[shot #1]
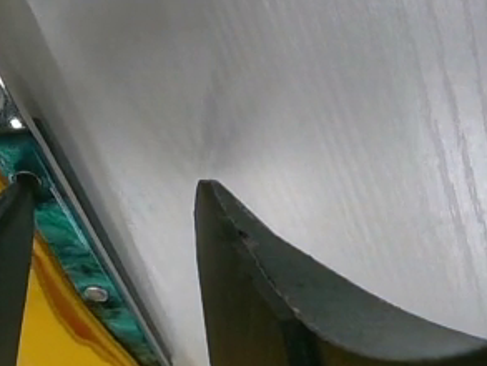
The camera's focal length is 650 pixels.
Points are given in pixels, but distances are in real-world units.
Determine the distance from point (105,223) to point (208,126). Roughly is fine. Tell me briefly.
About 4 cm apart.
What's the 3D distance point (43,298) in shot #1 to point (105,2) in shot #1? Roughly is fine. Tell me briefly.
About 9 cm, straight-line.
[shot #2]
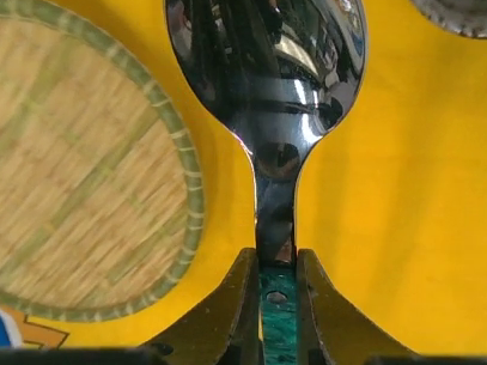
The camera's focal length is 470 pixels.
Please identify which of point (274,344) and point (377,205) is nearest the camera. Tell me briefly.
Point (274,344), it seems.
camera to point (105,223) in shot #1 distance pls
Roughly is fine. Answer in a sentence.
I'd estimate 17 cm.
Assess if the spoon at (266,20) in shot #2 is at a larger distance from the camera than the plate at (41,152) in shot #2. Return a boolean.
false
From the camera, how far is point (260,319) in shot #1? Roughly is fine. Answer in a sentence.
I'd say 8 cm.
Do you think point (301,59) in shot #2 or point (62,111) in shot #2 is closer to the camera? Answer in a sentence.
Point (301,59) in shot #2 is closer.
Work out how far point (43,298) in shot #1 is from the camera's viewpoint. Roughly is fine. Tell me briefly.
Roughly 18 cm from the viewpoint.
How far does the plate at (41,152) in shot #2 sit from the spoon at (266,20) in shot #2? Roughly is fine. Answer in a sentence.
It's about 18 cm.
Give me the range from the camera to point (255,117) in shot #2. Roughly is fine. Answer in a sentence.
I'd say 12 cm.
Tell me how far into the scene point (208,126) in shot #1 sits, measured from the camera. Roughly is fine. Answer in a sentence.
It's 15 cm away.
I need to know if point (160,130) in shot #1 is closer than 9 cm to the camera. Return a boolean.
false
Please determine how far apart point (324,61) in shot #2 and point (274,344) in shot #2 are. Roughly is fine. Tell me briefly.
8 cm or so.
